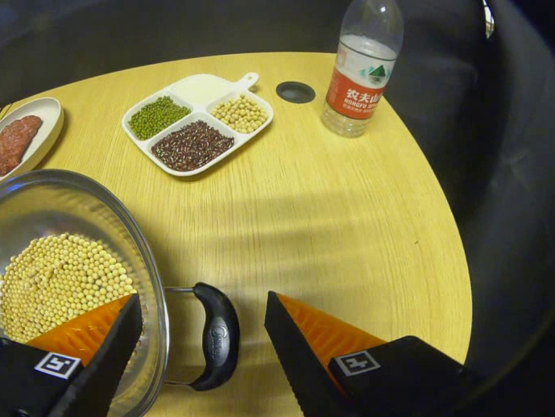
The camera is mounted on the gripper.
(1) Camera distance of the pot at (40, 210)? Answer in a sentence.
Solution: Along the camera's viewing axis, the pot at (40, 210) is 17.6 cm out.
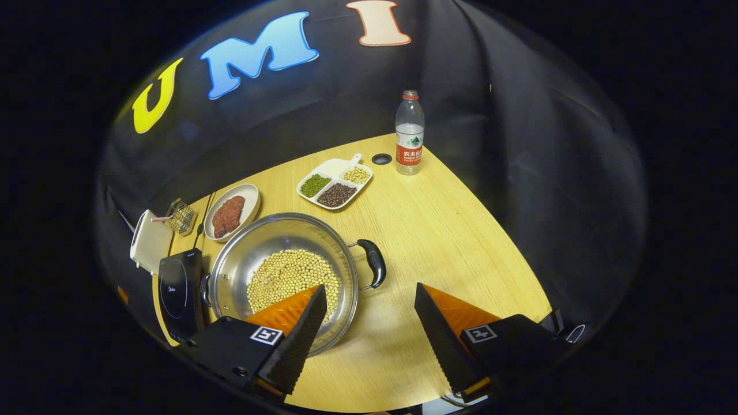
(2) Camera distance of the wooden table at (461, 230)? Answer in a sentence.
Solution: Along the camera's viewing axis, the wooden table at (461, 230) is 31.3 cm out.
